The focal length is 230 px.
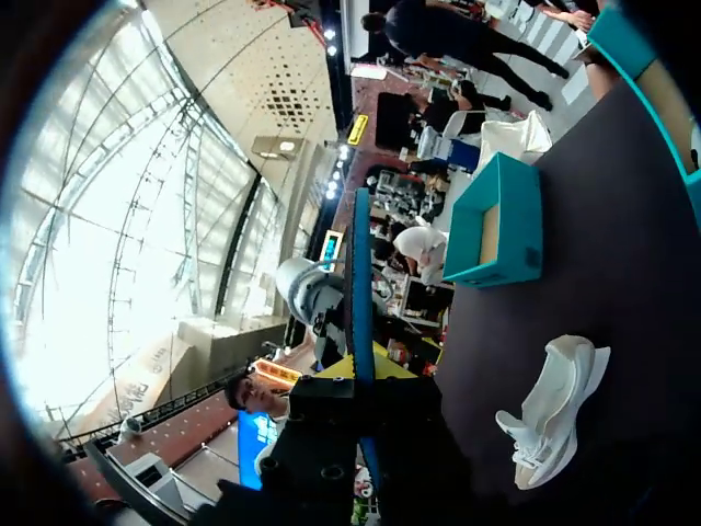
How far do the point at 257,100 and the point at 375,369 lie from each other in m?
7.08

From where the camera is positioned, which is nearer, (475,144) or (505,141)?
(505,141)

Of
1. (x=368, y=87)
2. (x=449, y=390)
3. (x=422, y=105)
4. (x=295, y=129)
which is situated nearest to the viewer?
(x=449, y=390)

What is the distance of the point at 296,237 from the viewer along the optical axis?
23.234ft

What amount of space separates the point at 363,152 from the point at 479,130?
221.07 inches

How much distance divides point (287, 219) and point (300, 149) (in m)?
2.21

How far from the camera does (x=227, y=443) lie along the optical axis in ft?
6.61

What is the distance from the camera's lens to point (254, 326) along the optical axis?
20.289ft

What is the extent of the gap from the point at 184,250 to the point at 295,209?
360.4cm

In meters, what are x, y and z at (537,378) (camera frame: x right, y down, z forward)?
(0.356, 0.227, 0.342)

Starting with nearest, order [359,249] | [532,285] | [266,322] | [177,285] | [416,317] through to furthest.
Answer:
[359,249] → [532,285] → [416,317] → [177,285] → [266,322]

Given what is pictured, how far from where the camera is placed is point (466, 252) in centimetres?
78.6

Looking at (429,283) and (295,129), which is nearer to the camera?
(429,283)

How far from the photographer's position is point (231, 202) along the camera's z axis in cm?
554.5

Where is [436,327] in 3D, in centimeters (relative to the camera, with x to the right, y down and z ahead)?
(82.9, 68.1, 259.2)

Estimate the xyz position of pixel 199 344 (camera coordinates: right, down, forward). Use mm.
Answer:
(-3947, 1776, 4208)

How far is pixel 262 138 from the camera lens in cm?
569.7

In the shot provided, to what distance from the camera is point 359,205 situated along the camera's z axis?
111 millimetres

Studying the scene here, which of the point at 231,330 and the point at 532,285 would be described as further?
the point at 231,330

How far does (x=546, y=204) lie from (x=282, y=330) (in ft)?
25.61

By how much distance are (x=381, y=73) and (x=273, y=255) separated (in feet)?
20.79

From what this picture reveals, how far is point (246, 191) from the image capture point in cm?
610.5

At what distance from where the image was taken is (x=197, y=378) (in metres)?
3.74
